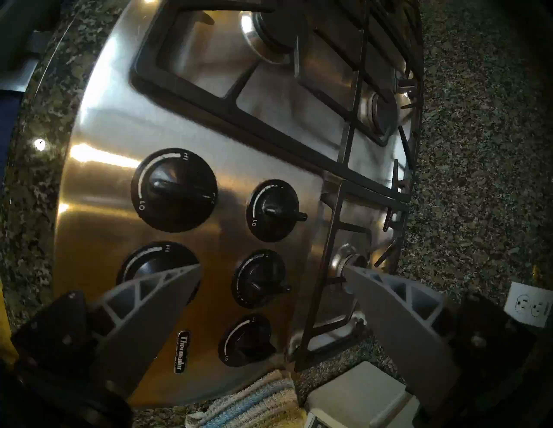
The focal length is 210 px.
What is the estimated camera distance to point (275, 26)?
19.3 cm

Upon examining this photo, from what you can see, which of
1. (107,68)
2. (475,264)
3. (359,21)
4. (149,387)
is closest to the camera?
(107,68)

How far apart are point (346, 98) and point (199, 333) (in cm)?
31.8

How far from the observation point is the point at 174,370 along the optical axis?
0.18 meters

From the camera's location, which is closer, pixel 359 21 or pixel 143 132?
pixel 143 132

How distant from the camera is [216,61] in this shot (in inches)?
7.48

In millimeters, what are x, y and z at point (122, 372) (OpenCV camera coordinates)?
(-49, 53, 56)

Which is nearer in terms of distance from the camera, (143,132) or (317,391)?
(143,132)

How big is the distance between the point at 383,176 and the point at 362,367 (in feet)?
1.40

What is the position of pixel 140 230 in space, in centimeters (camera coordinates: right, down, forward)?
(-10.3, 1.5, 15.5)

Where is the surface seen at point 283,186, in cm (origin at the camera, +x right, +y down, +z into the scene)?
(1.1, -2.7, 22.6)

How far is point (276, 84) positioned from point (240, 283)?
0.739 ft

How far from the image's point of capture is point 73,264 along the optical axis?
0.13 metres

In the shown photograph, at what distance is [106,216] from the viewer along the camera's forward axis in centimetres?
14.0

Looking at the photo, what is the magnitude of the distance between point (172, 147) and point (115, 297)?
0.13 m

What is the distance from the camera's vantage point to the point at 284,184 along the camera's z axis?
228mm

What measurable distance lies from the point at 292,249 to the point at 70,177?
0.22m

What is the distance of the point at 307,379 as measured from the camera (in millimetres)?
339

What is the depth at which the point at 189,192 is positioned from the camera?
0.486 feet

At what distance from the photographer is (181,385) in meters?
0.19

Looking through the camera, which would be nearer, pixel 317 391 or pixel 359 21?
pixel 359 21

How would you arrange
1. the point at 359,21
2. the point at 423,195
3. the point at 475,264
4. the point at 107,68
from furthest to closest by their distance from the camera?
the point at 423,195, the point at 475,264, the point at 359,21, the point at 107,68

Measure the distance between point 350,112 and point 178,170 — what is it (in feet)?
0.71
